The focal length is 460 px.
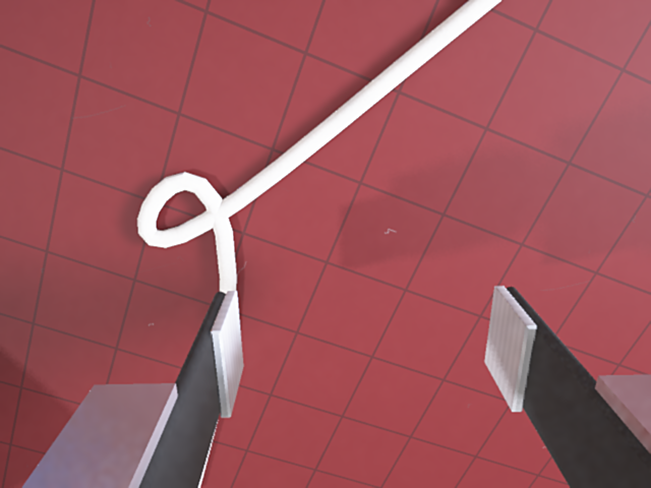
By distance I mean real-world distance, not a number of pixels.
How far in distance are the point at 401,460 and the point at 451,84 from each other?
0.474ft

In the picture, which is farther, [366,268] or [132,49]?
[366,268]

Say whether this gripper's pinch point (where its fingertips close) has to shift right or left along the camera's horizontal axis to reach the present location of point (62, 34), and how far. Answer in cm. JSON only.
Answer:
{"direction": "left", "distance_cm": 8.3}

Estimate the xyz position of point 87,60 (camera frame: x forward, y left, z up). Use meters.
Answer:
(0.132, 0.068, 0.052)

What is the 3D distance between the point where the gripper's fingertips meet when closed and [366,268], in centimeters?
4.4

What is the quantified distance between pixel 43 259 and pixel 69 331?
0.092 ft

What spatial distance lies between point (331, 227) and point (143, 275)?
0.07 m

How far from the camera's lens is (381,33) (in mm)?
131

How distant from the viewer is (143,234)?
14.6cm

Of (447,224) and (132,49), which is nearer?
(132,49)

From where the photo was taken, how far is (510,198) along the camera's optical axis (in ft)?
0.49

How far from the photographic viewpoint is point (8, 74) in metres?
0.13

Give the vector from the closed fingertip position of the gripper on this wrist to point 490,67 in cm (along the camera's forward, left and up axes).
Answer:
(2.0, -3.8, 7.2)

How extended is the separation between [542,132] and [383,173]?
5.0 cm

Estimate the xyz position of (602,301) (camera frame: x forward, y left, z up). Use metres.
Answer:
(0.163, -0.098, -0.020)

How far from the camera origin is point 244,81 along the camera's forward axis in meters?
0.14

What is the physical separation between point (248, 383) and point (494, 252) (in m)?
0.10

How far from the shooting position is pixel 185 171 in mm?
144

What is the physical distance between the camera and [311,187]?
147 millimetres

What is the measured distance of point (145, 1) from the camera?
127 mm

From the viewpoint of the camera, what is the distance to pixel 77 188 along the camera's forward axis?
0.478 ft

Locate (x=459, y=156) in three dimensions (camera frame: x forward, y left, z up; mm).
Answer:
(144, -41, 27)

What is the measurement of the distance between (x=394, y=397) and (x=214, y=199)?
0.328 ft

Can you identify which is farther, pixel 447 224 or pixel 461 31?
pixel 447 224
